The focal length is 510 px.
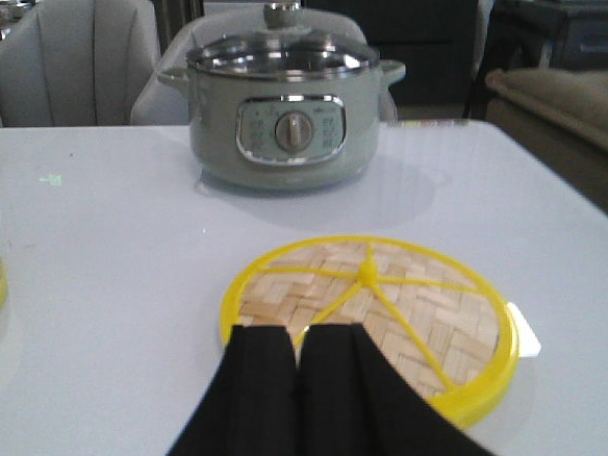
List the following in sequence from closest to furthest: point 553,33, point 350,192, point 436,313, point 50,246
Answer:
point 436,313 → point 50,246 → point 350,192 → point 553,33

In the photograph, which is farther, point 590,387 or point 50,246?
point 50,246

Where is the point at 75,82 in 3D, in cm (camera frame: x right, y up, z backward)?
(-65.0, 41.3, -145.1)

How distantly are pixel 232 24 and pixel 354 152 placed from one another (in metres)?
0.529

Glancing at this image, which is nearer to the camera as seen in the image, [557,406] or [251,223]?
[557,406]

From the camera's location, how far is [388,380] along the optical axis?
0.093m

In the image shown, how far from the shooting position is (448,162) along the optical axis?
0.722 m

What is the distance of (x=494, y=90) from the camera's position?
1639 mm

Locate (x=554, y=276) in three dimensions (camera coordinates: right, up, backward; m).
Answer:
(0.225, -0.043, -0.471)

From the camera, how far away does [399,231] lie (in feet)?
1.776

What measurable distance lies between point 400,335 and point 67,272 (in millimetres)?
307

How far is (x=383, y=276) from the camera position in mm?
393

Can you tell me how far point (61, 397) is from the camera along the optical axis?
335 millimetres

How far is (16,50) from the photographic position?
137.0 cm

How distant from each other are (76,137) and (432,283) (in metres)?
0.637

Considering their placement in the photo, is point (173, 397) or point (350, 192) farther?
point (350, 192)

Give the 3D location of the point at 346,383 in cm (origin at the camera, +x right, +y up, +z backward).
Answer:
(0.8, -2.9, -9.5)

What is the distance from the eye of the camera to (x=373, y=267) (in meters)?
0.395

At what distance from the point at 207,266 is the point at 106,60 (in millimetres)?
1160

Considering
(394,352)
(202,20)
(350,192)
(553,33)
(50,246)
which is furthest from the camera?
(553,33)

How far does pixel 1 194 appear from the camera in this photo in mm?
614

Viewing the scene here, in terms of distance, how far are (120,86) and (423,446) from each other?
1491 millimetres

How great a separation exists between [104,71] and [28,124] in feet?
0.862
